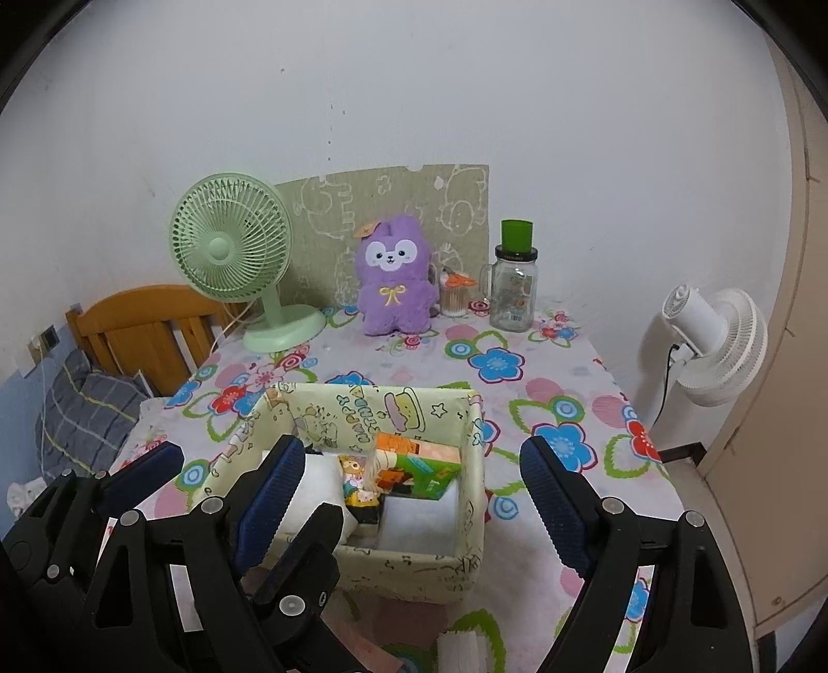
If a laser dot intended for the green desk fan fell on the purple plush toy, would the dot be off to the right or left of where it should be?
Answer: right
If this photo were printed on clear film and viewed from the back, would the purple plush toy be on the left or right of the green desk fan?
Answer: left
